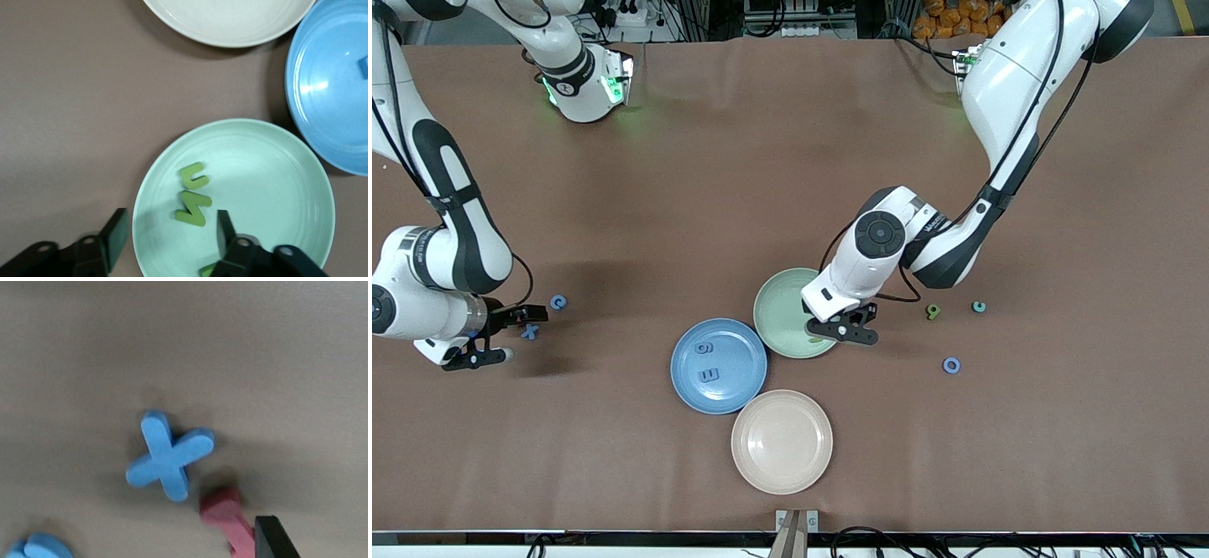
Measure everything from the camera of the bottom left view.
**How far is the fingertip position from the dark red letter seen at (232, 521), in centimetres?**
4.3

